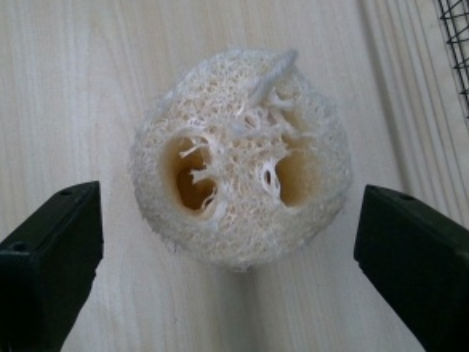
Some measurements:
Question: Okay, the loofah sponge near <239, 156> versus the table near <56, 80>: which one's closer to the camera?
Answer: loofah sponge

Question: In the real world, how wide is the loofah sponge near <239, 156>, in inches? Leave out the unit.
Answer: 2.4

